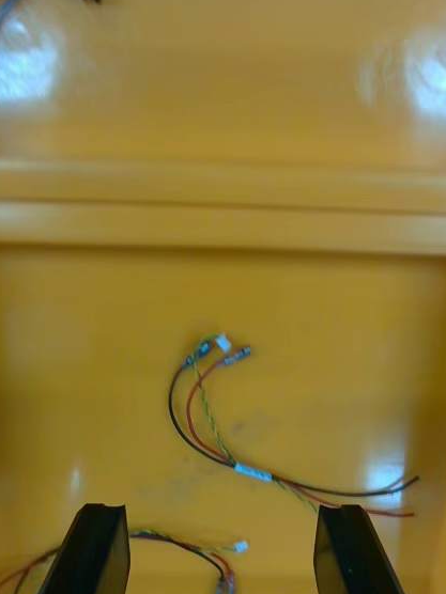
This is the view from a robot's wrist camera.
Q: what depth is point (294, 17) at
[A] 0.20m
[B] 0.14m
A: [A]
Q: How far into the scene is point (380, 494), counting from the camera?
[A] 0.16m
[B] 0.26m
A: [B]
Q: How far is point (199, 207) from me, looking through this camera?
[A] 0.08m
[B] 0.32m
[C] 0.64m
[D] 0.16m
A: [D]
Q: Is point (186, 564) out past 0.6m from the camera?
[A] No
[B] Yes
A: [A]
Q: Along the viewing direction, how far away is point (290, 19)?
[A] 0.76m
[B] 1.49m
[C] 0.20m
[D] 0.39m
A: [C]
